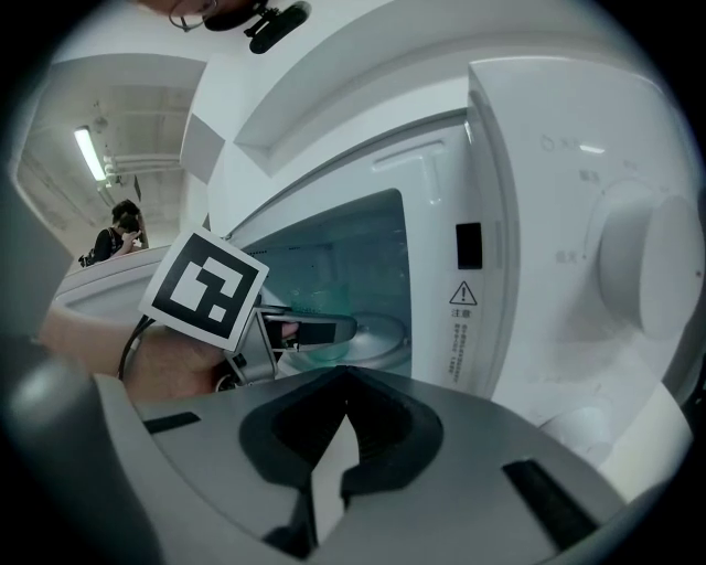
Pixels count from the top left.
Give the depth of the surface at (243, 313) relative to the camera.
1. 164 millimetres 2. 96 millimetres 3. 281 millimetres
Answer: 2
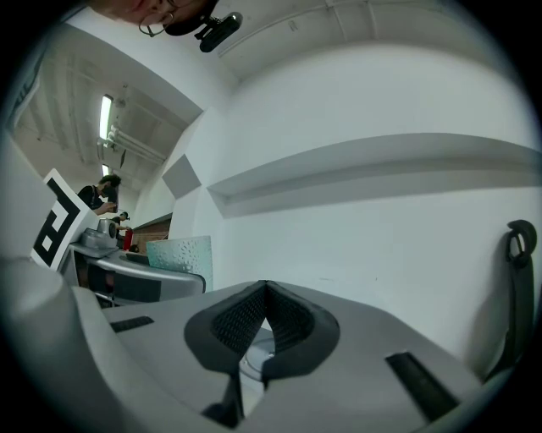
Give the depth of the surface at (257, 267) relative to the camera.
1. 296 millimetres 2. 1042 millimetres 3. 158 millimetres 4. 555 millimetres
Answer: 4
